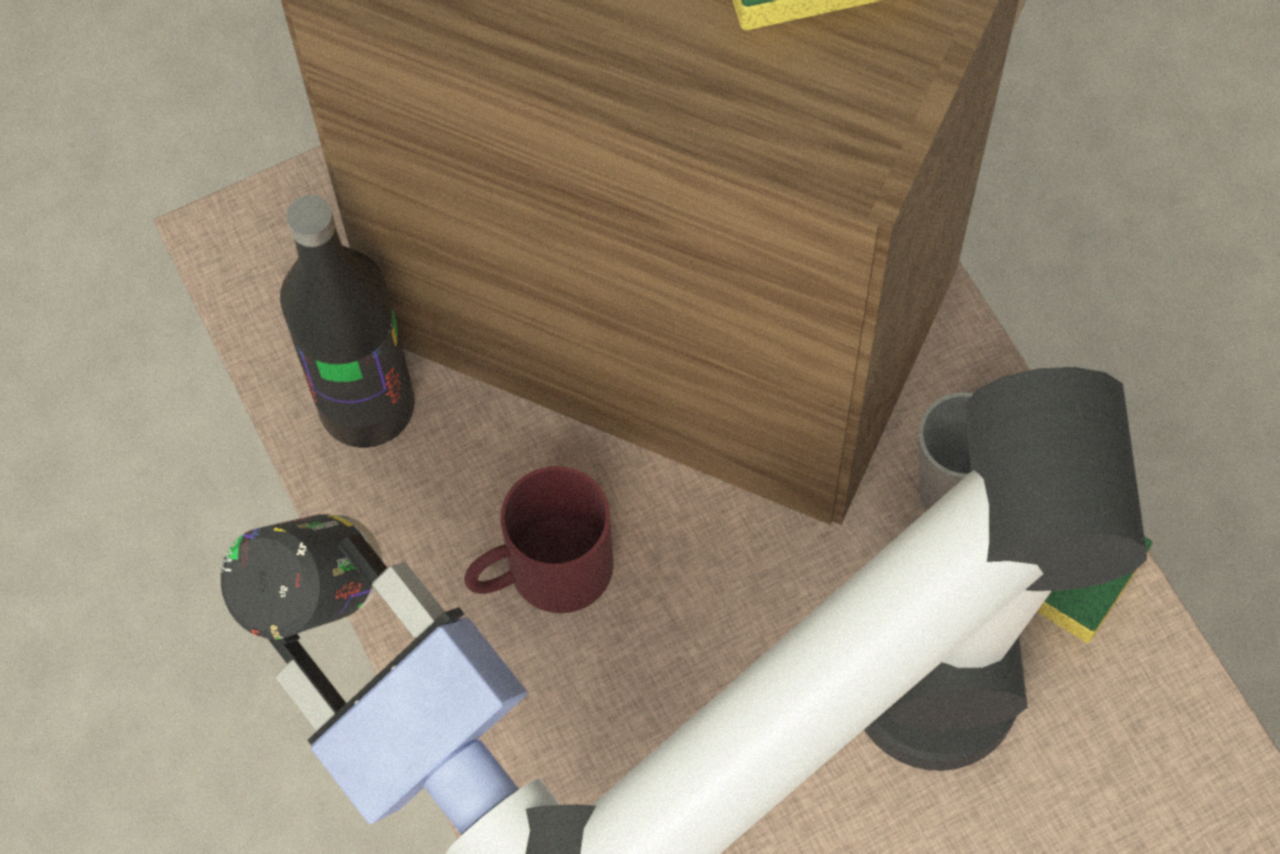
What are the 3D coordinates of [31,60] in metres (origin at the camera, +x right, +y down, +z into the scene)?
(-0.758, -0.457, 2.875)

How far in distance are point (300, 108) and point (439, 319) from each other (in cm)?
117.9

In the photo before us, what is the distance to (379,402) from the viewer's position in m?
1.724

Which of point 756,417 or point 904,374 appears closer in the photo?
point 756,417

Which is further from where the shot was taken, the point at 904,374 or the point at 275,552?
the point at 904,374

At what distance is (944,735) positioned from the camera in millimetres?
1650

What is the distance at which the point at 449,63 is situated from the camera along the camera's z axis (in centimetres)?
137.9

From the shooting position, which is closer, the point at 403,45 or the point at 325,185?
the point at 403,45

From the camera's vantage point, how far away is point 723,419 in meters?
1.667

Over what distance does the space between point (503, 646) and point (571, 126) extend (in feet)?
1.594

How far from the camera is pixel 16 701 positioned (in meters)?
2.537

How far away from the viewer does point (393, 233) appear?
1.633m

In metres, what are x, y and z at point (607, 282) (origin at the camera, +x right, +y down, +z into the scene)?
(-0.022, -0.097, 1.550)

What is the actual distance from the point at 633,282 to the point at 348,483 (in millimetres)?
356

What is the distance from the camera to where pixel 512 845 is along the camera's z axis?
1.359m

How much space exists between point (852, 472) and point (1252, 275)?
3.975ft

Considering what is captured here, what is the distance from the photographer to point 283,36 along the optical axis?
113.51 inches

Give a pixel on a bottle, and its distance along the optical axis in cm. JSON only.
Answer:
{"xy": [344, 332], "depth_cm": 161.3}
